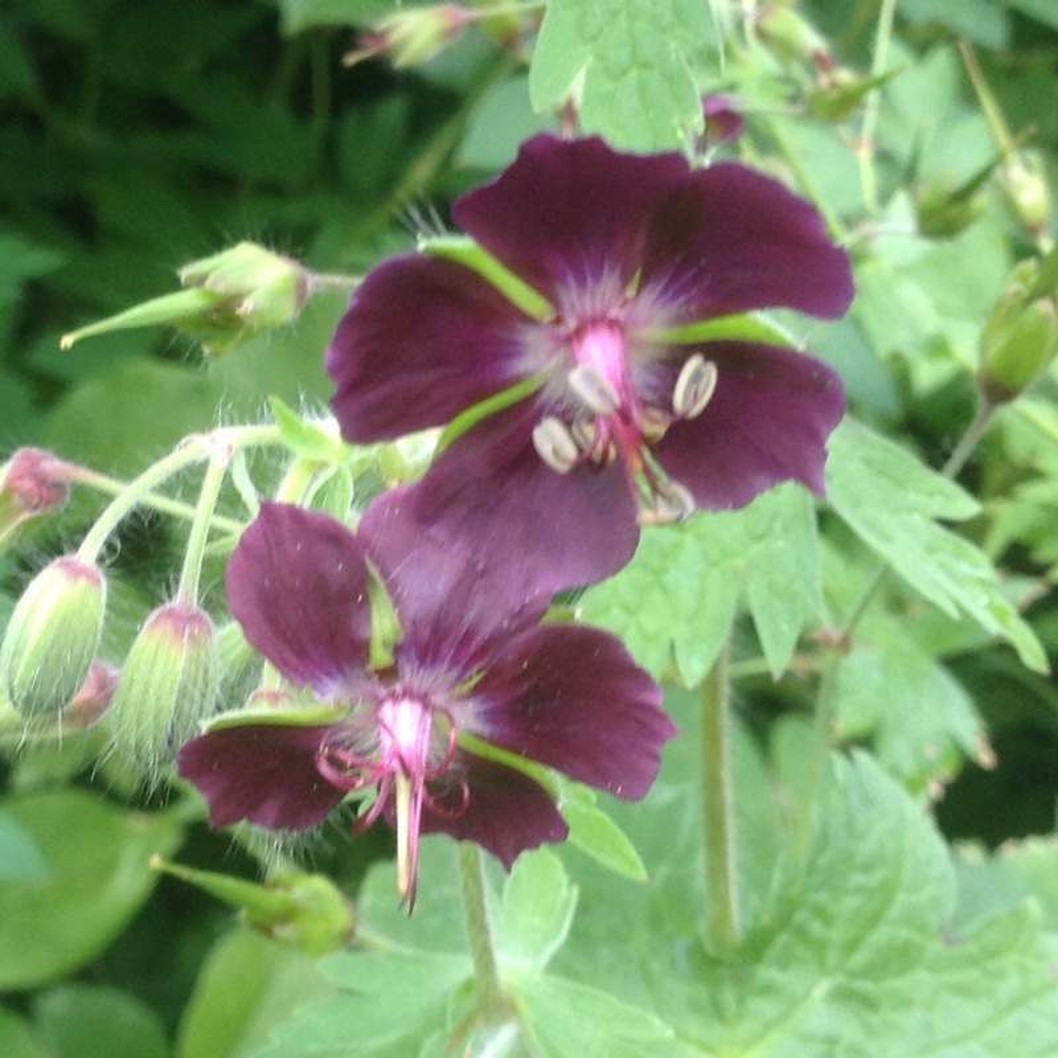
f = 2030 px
Width across the upper purple flower near (597, 353), please. Use a full sentence. Answer: Measured across, the upper purple flower near (597, 353) comes to 0.028 meters.
Is the lower purple flower near (418, 694) small enough across to fit a 0.01 meters opening? Reply YES or NO. Answer: NO.
Camera-wise, the green leaf near (917, 536) or the unopened bud near (220, 300), which is closer? Use a full sentence. Answer: Weighing the green leaf near (917, 536) against the unopened bud near (220, 300) for camera distance, the nearer is the unopened bud.
Find the true width of the green stem near (718, 810). Tell me briefly. Answer: Width-wise, the green stem near (718, 810) comes in at 0.002 meters.
Need the unopened bud near (220, 300)'s length. Use a full sentence. Answer: The estimate for the length of the unopened bud near (220, 300) is 0.014 meters.
Can you estimate how wide the unopened bud near (220, 300) actually is? Tell me briefly. Answer: The unopened bud near (220, 300) is roughly 0.005 meters across.
As seen in the photo, which lies farther from the camera: the upper purple flower near (597, 353) or the green stem near (718, 810)? Use a full sentence. Answer: Between the upper purple flower near (597, 353) and the green stem near (718, 810), the object deeper in the scene is the green stem.
